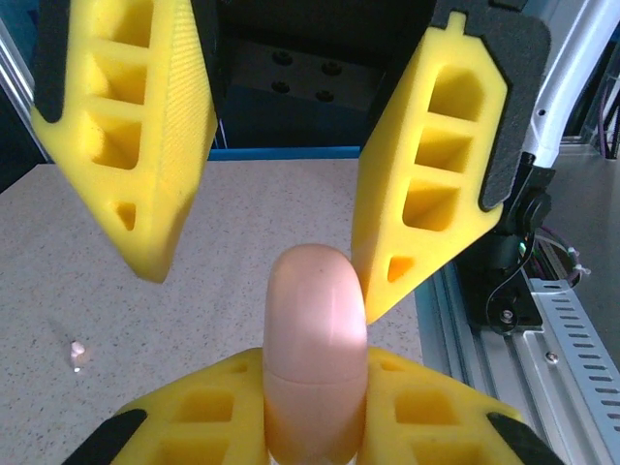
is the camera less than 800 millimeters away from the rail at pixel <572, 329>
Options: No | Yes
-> Yes
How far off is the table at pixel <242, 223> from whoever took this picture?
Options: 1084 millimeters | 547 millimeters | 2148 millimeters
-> 547 millimeters
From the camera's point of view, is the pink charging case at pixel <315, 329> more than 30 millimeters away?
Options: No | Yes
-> Yes
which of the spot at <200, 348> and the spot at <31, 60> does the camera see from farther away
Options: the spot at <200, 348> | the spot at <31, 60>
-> the spot at <31, 60>
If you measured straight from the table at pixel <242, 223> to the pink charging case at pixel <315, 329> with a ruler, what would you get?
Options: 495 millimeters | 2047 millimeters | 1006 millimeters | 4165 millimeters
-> 495 millimeters
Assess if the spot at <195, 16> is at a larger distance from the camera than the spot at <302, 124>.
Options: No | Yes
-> No
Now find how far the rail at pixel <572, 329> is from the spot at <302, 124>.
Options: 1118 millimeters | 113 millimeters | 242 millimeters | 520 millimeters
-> 520 millimeters
